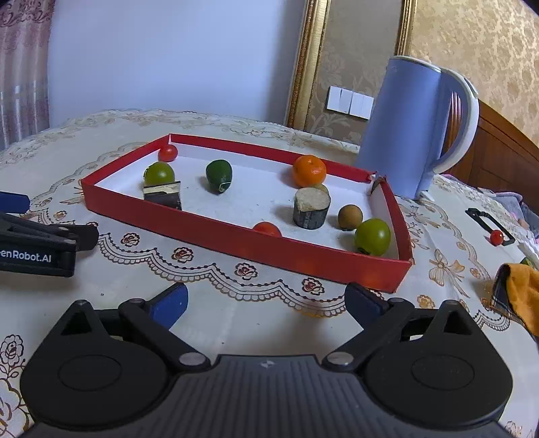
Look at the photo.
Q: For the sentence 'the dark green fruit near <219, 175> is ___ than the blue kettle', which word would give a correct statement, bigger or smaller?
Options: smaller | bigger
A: smaller
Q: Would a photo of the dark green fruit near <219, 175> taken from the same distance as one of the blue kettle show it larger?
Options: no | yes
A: no
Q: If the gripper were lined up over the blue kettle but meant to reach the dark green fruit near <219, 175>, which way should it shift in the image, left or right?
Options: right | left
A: left
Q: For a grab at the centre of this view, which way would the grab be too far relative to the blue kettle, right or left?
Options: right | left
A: left
